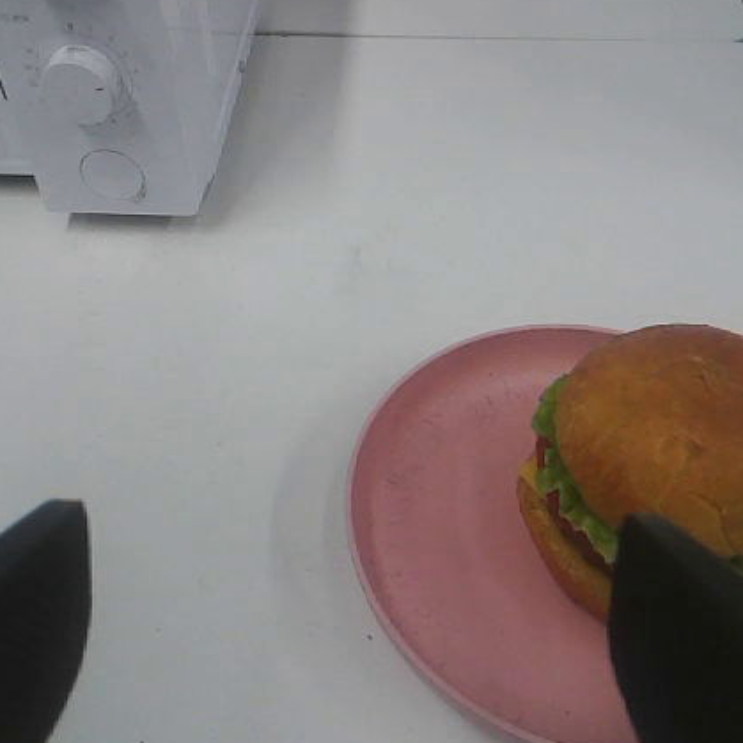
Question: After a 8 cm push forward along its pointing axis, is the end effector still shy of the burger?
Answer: yes

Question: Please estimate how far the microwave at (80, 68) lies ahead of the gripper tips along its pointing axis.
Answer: 35.2 cm in the pointing direction.

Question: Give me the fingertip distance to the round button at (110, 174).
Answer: About 40.7 cm straight-line.

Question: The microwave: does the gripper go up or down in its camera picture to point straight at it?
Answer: Up from the camera's view.

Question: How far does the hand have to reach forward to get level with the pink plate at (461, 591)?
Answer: Roughly 20.2 cm ahead of the tips.

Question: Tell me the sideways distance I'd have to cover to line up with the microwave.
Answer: Maybe 13.2 cm to the left.

